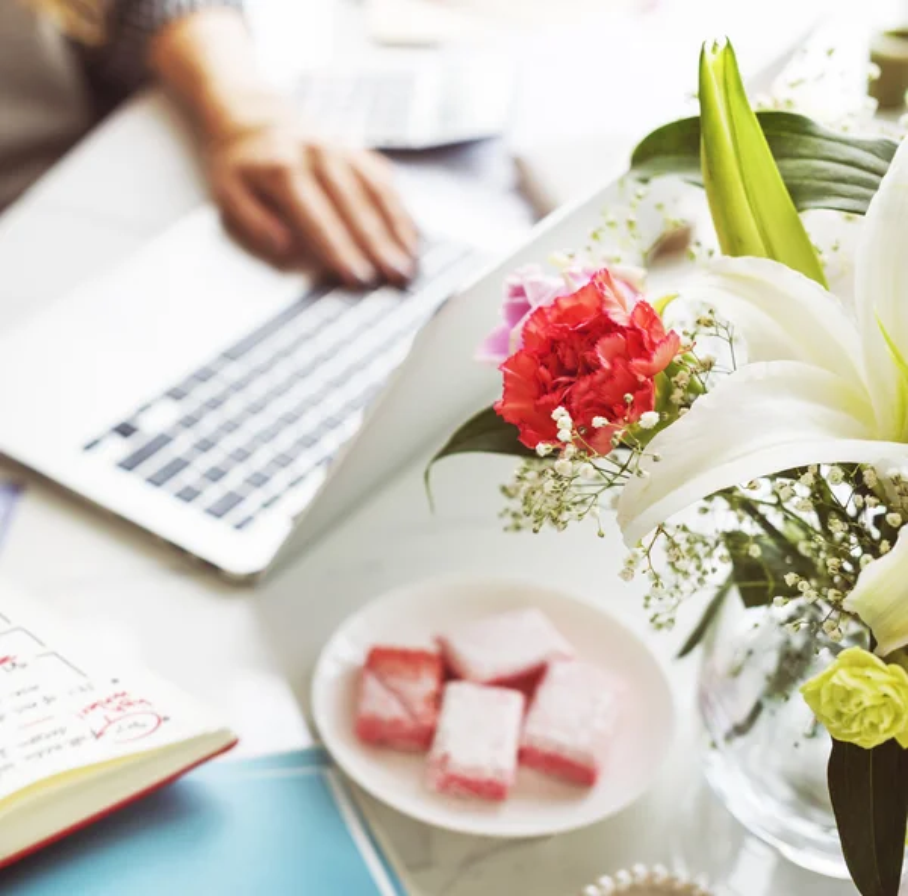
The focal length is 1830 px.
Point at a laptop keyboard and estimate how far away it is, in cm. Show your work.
Pixel: (276, 398)
Edge pixels: (149, 486), (466, 256)
Size in the image = sqrt((466 - 149)**2 + (486 - 256)**2) = 392 px
Physical size ~ 21.2 cm
Depth = focal length * physical size / size in the image = 1830 * 21.2 / 392 = 99.0 cm
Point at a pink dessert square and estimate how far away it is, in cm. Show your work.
Pixel: (504, 648)
Edge pixels: (442, 653), (568, 644)
Size in the image = sqrt((568 - 442)**2 + (653 - 644)**2) = 126 px
Physical size ~ 5.8 cm
Depth = focal length * physical size / size in the image = 1830 * 5.8 / 126 = 84.2 cm
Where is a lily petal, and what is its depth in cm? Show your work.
Pixel: (751, 439)
Edge pixels: (621, 497), (866, 394)
Size in the image = sqrt((866 - 621)**2 + (497 - 394)**2) = 266 px
Physical size ~ 8.8 cm
Depth = focal length * physical size / size in the image = 1830 * 8.8 / 266 = 60.5 cm
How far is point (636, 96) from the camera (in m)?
1.283
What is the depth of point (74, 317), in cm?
104.8
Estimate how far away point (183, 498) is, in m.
0.921
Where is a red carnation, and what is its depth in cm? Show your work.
Pixel: (586, 364)
Edge pixels: (509, 423), (654, 311)
Size in the image = sqrt((654 - 509)**2 + (423 - 311)**2) = 183 px
Physical size ~ 6.3 cm
Depth = focal length * physical size / size in the image = 1830 * 6.3 / 183 = 63.0 cm
